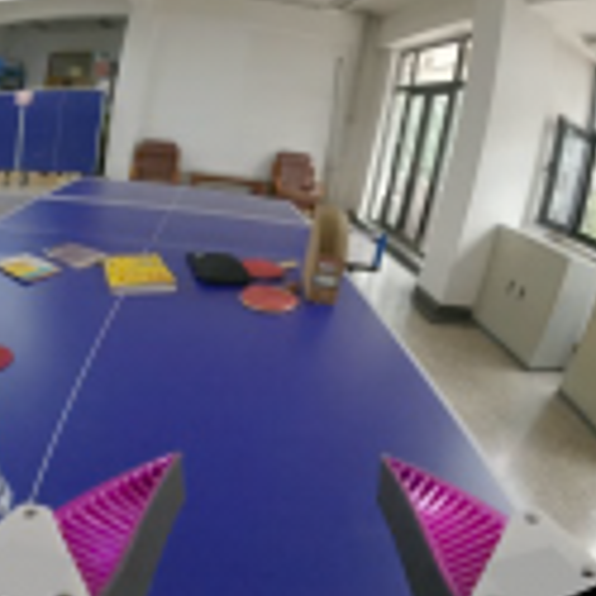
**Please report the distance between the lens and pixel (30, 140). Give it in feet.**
18.4 feet.

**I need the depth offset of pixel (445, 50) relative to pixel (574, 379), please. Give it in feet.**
7.1 feet.

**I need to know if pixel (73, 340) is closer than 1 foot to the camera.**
No.

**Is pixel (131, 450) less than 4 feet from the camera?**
Yes.

